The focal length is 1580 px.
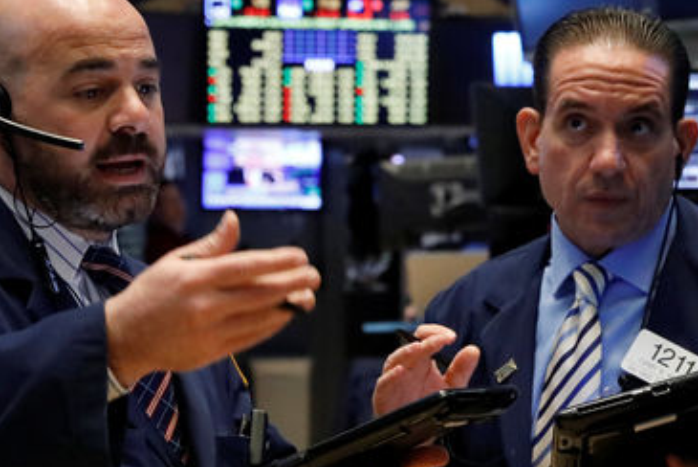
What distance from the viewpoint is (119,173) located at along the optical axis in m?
2.02

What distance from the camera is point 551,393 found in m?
2.32

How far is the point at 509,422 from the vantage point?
7.63 ft

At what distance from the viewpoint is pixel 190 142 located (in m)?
10.5

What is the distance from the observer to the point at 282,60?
9.02m

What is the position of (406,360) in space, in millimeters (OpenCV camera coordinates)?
(78, 173, 2141)

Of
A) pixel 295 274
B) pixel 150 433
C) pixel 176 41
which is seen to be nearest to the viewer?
pixel 295 274

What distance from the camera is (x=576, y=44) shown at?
247 cm

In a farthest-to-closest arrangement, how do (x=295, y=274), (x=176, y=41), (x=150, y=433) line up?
1. (x=176, y=41)
2. (x=150, y=433)
3. (x=295, y=274)

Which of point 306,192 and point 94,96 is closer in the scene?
point 94,96

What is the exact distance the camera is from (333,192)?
10359 millimetres

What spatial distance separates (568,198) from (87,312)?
100cm

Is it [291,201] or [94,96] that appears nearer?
[94,96]

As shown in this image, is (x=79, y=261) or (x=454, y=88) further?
(x=454, y=88)

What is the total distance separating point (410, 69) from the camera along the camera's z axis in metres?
9.22

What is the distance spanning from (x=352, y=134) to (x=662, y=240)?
7622mm

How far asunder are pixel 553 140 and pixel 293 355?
8046mm

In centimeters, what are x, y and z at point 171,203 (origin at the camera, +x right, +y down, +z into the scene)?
(-102, -17, 924)

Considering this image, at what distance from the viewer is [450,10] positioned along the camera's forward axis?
1019 centimetres

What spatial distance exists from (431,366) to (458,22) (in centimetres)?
764

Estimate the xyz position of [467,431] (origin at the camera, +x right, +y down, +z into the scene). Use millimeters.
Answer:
(178, 299, 2369)

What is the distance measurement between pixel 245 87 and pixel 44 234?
23.0 ft

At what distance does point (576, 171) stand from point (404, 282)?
19.3ft
